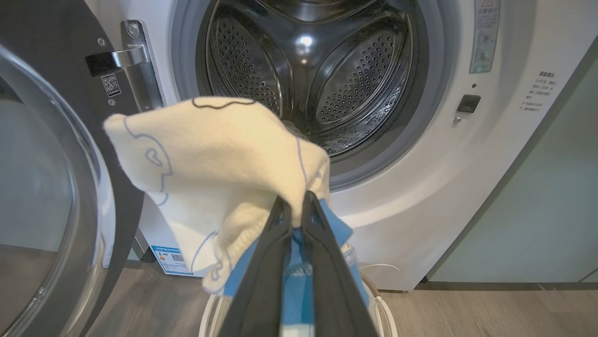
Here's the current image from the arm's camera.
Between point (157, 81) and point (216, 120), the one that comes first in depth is point (216, 120).
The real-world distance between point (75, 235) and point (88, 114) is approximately 12 cm.
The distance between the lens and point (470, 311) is 55 cm.
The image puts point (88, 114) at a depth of 21 cm.
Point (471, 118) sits 29 cm from the camera.
